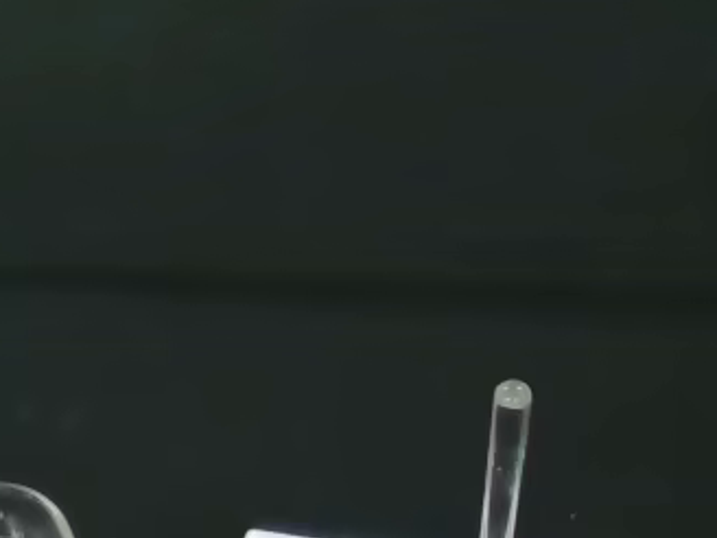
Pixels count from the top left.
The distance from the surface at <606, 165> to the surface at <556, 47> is 11.1cm.
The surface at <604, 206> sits 68.5cm from the camera.
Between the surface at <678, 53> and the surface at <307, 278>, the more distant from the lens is the surface at <678, 53>.
